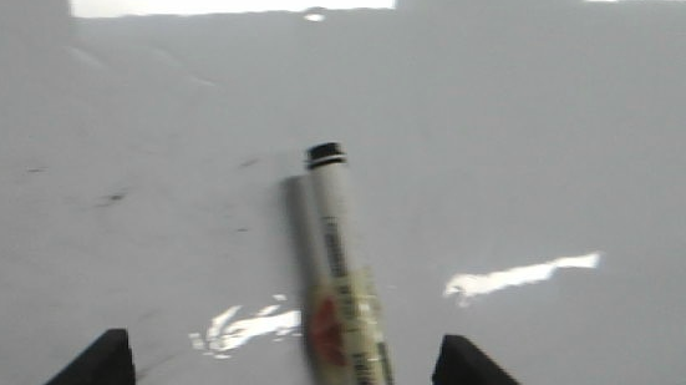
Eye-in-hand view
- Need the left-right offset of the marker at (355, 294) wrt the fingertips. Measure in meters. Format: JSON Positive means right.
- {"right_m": 0.027}
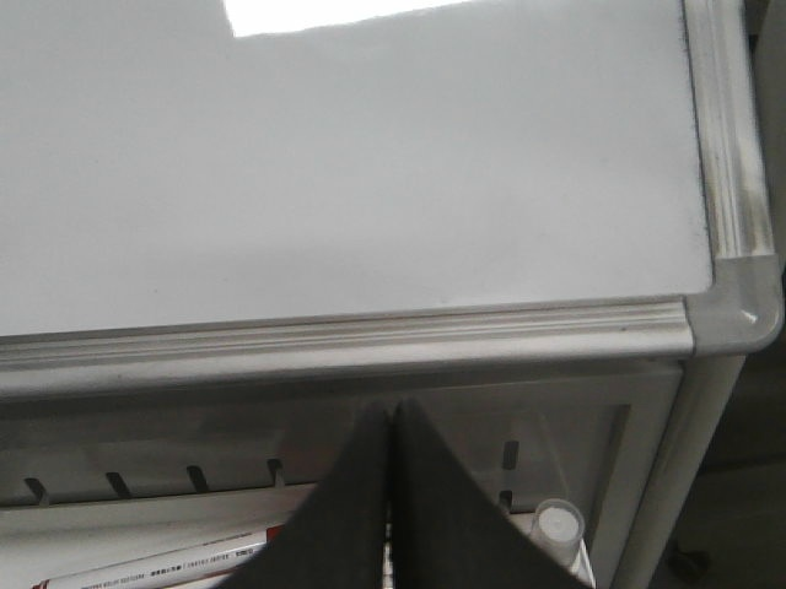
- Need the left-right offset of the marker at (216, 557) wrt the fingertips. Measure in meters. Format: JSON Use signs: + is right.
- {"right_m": -0.088}
